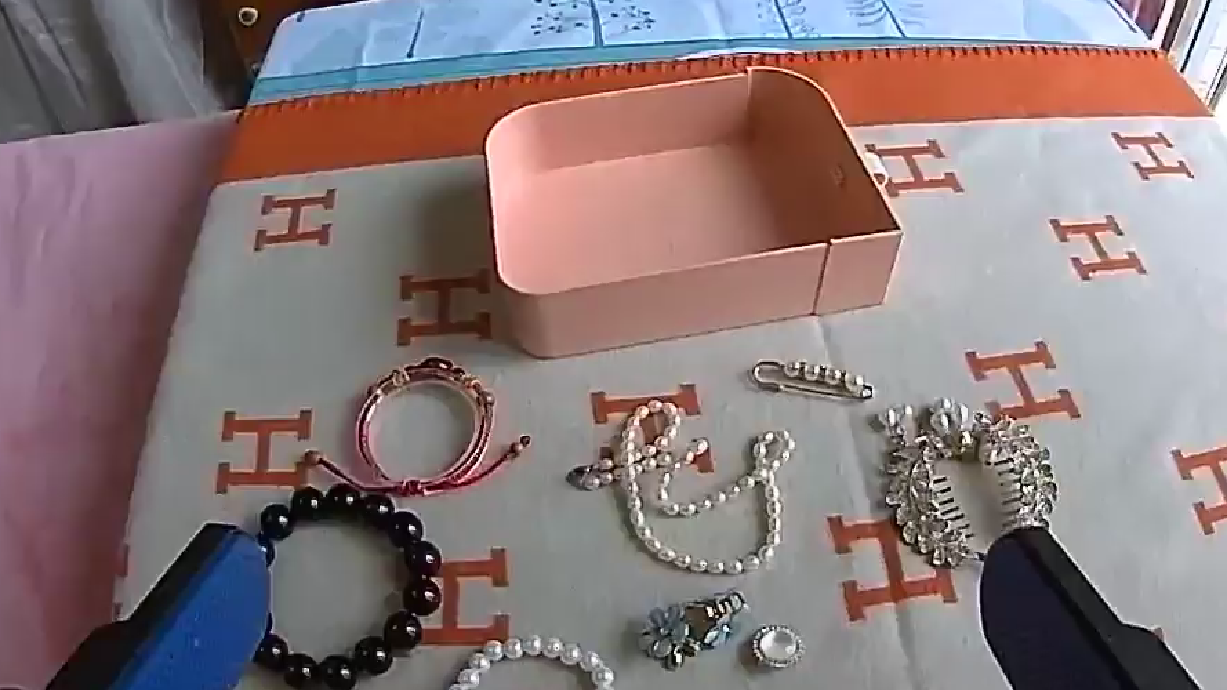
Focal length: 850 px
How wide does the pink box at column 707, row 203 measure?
19.0 centimeters
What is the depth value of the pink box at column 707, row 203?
43.9 centimeters
